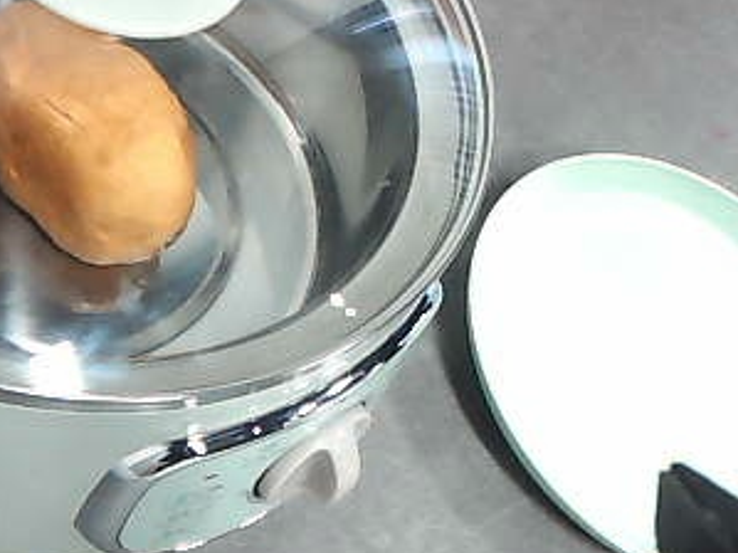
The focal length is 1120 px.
Q1. For the log: distance between the point at column 586, row 33 and the point at column 208, row 403? I need it in centimeters.
A1. ~40.7 cm

Q2. Depth-wise, how much farther is the point at column 509, row 322 than the point at column 208, row 403? I need it in centimeters.
A2. ~22.0 cm

Q3. How far away does the point at column 586, row 33 sit from the point where this was shot? I need it in centimeters.
A3. ~60.8 cm

Q4. Looking at this photo, is the point at column 524, row 280 farther from the camera than the point at column 267, row 82?
A4. yes

Q5. Need to know if the point at column 687, row 65 is further from the camera than the point at column 507, row 502.
A5. yes

Q6. Now find how far the point at column 507, row 502 is from the point at column 509, row 322. I need it in centimeters.
A6. ~8.2 cm

Q7. Tell me how far it is between the point at column 687, row 65 and the point at column 524, row 280. I need it in centimeters.
A7. ~20.1 cm

